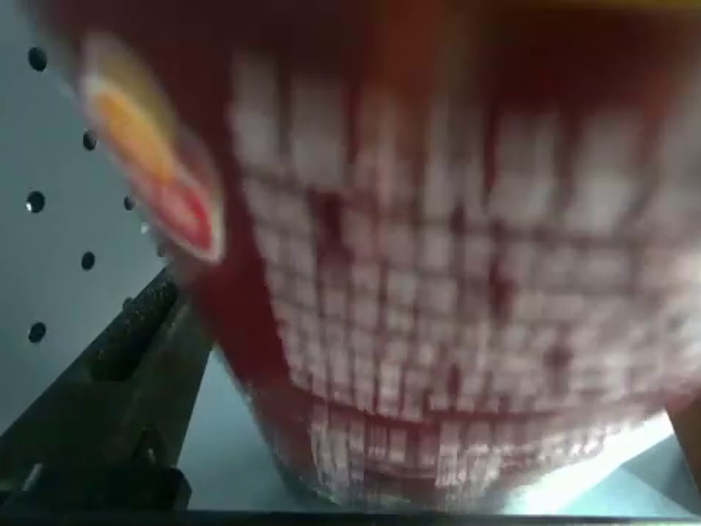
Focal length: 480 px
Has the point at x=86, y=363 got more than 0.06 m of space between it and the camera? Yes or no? yes
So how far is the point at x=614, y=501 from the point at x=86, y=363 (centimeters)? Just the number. 18.6
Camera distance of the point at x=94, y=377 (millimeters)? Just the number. 83
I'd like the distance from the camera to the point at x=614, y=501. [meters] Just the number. 0.172
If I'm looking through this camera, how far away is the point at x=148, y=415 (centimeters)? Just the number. 8.2
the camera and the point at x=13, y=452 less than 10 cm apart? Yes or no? yes
